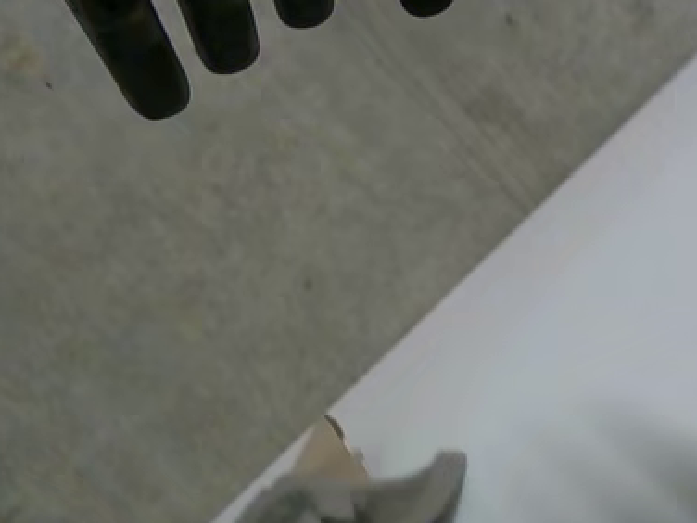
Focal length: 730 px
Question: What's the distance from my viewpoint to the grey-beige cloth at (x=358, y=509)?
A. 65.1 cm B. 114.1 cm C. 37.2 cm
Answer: C.

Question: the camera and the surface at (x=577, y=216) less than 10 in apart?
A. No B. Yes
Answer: A.

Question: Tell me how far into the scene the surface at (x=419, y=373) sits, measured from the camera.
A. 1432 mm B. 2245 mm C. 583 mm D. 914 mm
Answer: C.

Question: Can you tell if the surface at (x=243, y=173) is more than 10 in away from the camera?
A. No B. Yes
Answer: B.

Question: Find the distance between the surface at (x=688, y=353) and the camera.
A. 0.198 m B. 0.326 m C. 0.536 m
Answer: B.

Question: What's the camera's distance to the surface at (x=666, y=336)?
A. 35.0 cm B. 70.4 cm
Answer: A.

